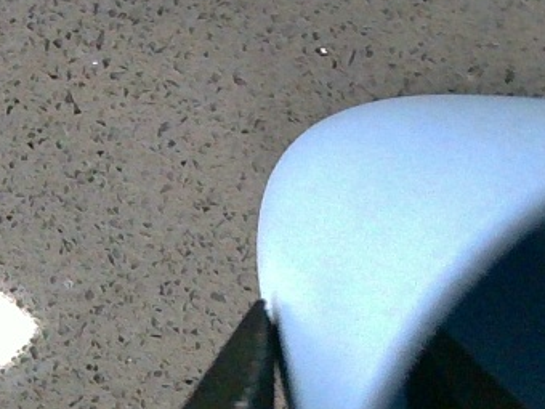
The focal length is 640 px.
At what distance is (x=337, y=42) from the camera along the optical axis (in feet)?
0.58

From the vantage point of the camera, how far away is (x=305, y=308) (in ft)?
0.29

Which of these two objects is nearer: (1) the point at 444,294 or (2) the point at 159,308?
(1) the point at 444,294

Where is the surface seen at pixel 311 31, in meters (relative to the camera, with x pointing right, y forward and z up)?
(0.011, 0.179, 0.049)

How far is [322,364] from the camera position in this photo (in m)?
0.08

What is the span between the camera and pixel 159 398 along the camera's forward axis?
0.600 ft

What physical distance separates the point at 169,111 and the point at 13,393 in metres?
0.09

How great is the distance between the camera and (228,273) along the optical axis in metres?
0.18

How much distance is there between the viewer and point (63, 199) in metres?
0.18

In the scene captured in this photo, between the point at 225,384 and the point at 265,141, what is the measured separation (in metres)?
0.11

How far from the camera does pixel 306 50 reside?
7.05 inches

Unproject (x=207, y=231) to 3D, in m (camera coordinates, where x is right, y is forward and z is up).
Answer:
(-0.018, 0.181, -0.008)

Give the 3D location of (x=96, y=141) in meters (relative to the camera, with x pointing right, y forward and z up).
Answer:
(-0.050, 0.182, 0.018)

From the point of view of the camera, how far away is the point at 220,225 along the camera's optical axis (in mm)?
181

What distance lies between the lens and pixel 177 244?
182mm

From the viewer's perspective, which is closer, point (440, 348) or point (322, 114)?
point (440, 348)

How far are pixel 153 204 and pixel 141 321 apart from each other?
0.109 feet

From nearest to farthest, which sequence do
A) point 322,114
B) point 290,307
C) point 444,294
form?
point 444,294 → point 290,307 → point 322,114

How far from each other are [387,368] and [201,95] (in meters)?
0.13

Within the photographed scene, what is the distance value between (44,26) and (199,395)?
0.459ft

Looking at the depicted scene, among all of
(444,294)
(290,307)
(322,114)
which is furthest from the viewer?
(322,114)

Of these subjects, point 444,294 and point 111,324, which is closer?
point 444,294

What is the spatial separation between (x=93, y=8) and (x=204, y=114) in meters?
0.04
